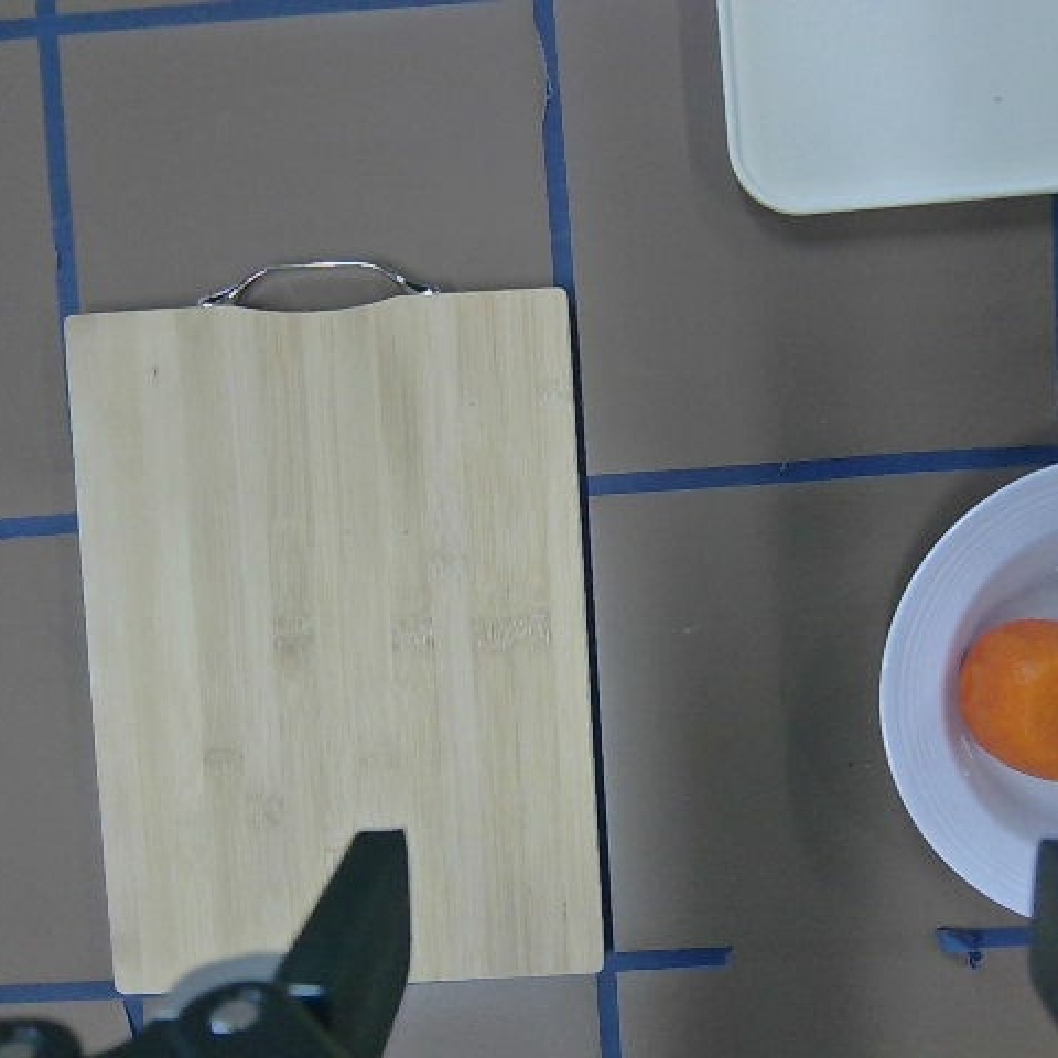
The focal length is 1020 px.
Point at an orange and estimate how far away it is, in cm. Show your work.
Location: (1050, 695)
Edges: (1049, 620), (1049, 779)
Size in pixels = 779 - 620 = 159 px
True size ~ 6.9 cm
Distance from the camera = focal length * true size / size in pixels = 1020 * 6.9 / 159 = 44.3 cm
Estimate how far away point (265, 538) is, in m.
0.50
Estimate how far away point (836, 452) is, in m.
0.50
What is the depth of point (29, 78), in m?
0.50
